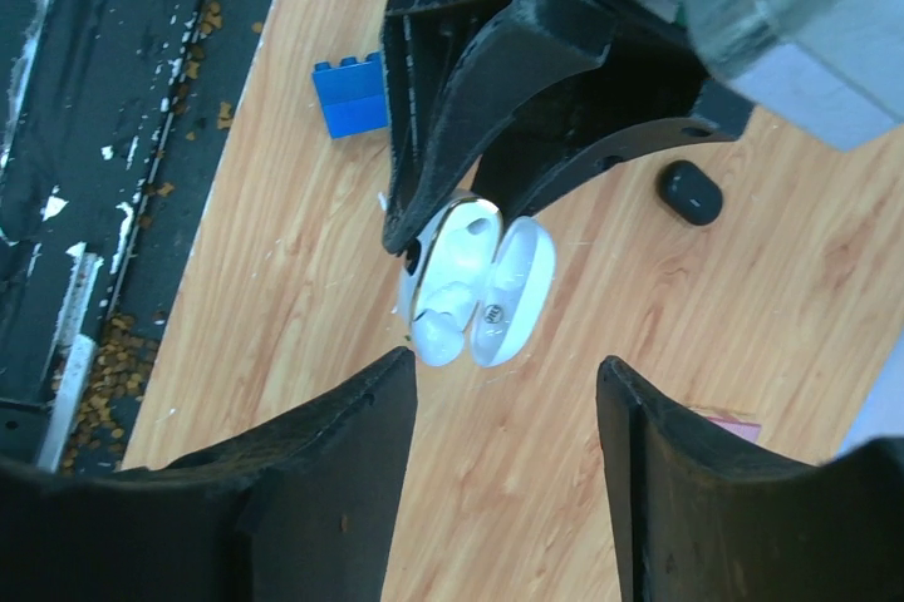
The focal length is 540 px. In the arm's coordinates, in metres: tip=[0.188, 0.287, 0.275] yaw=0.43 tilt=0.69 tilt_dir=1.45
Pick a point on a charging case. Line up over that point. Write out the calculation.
Charging case: pixel (478, 275)
Where the gripper would land: (463, 318)
Error right in the picture: about 0.007 m
Error up in the picture: about 0.015 m
Picture right, in the arm's axes = (cos(yaw), sin(yaw)) = (cos(0.43), sin(0.43)) = (0.909, 0.417)
Picture up, in the arm's axes = (-sin(yaw), cos(yaw)) = (-0.417, 0.909)
Move = error right * picture right + error up * picture up = 0.007 * (0.909, 0.417) + 0.015 * (-0.417, 0.909) = (0.000, 0.017) m
New position = tip + move = (0.188, 0.287) + (0.000, 0.017) = (0.188, 0.304) m
Distance to move = sqrt(0.000^2 + 0.017^2) = 0.017 m
Lined up already (within 0.02 m)? 0.017 < 0.02, so yes
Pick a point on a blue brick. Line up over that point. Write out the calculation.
Blue brick: pixel (349, 84)
Where the gripper would land: (463, 318)
Error right in the picture: about -0.011 m
Error up in the picture: about 0.090 m
Picture right, in the arm's axes = (cos(yaw), sin(yaw)) = (cos(0.43), sin(0.43)) = (0.909, 0.417)
Picture up, in the arm's axes = (-sin(yaw), cos(yaw)) = (-0.417, 0.909)
Move = error right * picture right + error up * picture up = -0.011 * (0.909, 0.417) + 0.090 * (-0.417, 0.909) = (-0.048, 0.077) m
New position = tip + move = (0.188, 0.287) + (-0.048, 0.077) = (0.140, 0.364) m
Distance to move = sqrt((-0.048)^2 + 0.077^2) = 0.091 m
Lined up already (within 0.02 m)? 0.091 >= 0.02, so no
